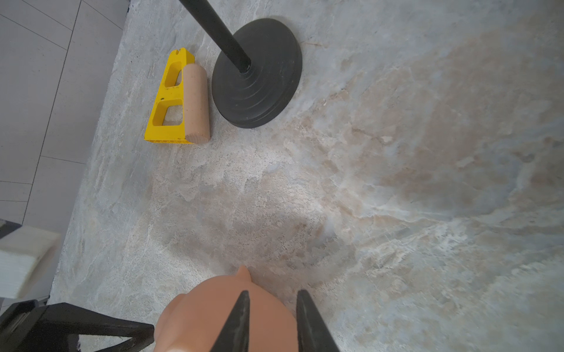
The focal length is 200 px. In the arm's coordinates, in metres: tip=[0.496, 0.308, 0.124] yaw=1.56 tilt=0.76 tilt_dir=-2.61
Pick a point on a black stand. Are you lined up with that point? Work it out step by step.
Black stand: pixel (257, 70)
Going straight down, the gripper lands at: (322, 261)
Offset right in the picture: about -0.060 m
Offset up in the picture: about 0.192 m
Picture right, in the arm's axes = (cos(yaw), sin(yaw)) = (cos(1.56), sin(1.56)) = (0.011, 1.000)
Picture up, in the arm's axes = (-sin(yaw), cos(yaw)) = (-1.000, 0.011)
Move = offset right * picture right + offset up * picture up = -0.060 * (0.011, 1.000) + 0.192 * (-1.000, 0.011) = (-0.193, -0.058) m
Goal = tip + move = (0.496, 0.308) + (-0.193, -0.058) = (0.303, 0.250) m
Distance to move = sqrt((-0.193)^2 + (-0.058)^2) = 0.202 m
Lined up (within 0.02 m)? 0.202 >= 0.02, so no
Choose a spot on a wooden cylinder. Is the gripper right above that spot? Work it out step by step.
Wooden cylinder: pixel (194, 77)
Going straight down, the gripper lands at: (322, 261)
Offset right in the picture: about -0.150 m
Offset up in the picture: about 0.207 m
Picture right, in the arm's axes = (cos(yaw), sin(yaw)) = (cos(1.56), sin(1.56)) = (0.011, 1.000)
Picture up, in the arm's axes = (-sin(yaw), cos(yaw)) = (-1.000, 0.011)
Move = offset right * picture right + offset up * picture up = -0.150 * (0.011, 1.000) + 0.207 * (-1.000, 0.011) = (-0.209, -0.148) m
Goal = tip + move = (0.496, 0.308) + (-0.209, -0.148) = (0.287, 0.160) m
Distance to move = sqrt((-0.209)^2 + (-0.148)^2) = 0.256 m
Lined up (within 0.02 m)? 0.256 >= 0.02, so no
